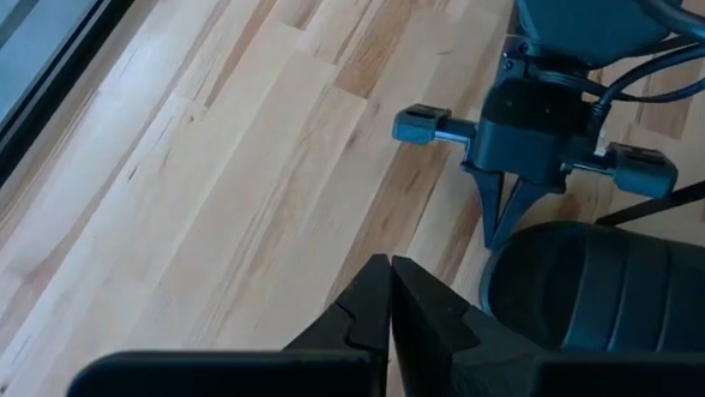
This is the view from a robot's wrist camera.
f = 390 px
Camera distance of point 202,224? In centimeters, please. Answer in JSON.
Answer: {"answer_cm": 34.1}
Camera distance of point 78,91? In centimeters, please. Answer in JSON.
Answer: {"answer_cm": 38.7}
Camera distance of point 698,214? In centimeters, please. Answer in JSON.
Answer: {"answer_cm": 31.3}
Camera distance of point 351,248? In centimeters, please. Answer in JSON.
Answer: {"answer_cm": 32.7}
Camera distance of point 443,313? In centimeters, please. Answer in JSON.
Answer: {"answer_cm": 7.0}
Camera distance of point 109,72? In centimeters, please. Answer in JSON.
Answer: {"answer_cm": 39.1}
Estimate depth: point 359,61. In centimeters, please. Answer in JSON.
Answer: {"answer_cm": 37.6}
